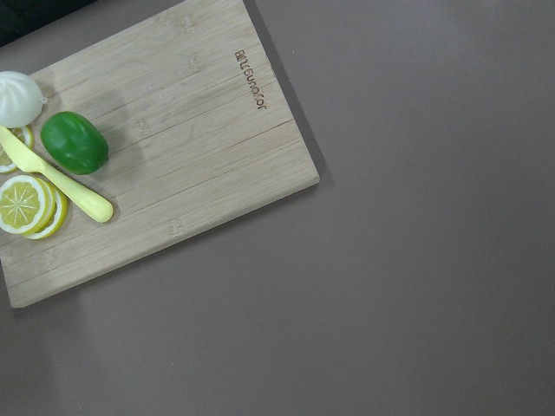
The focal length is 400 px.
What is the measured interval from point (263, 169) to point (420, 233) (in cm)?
15.6

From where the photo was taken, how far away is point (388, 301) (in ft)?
1.18

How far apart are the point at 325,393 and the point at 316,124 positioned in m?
0.25

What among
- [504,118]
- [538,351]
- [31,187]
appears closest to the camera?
[538,351]

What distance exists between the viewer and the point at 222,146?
1.291 ft

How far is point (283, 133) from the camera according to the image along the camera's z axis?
1.267ft

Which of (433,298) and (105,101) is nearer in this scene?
(433,298)

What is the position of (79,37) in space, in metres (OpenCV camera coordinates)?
(-0.227, -0.198, 0.461)

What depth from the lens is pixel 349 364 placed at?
0.36m

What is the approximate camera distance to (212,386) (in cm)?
37.1

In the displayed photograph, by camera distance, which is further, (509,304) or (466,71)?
(466,71)

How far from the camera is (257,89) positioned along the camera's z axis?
39.8cm

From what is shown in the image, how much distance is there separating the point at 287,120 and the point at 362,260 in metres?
0.15

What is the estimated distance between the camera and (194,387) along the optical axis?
0.37 meters

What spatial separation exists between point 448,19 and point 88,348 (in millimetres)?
481

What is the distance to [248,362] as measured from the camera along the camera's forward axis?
1.214 ft

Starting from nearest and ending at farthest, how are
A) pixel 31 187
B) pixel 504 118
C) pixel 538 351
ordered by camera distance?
pixel 538 351, pixel 504 118, pixel 31 187

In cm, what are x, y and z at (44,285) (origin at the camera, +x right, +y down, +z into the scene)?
(-22.9, 7.4, 39.6)

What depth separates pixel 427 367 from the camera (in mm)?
347

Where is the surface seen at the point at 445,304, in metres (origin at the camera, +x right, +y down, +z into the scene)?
(0.147, 0.083, 0.353)

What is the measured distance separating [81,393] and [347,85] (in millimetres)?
399

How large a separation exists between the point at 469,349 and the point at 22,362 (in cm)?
42.5

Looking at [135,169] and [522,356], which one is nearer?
[522,356]
